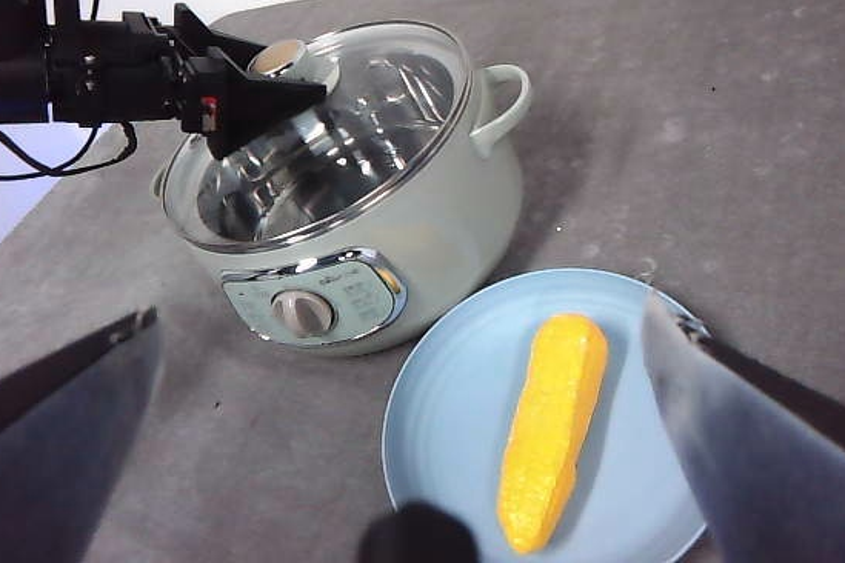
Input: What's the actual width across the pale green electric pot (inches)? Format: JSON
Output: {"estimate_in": 8.9}
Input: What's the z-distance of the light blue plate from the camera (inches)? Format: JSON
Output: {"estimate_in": 17.4}
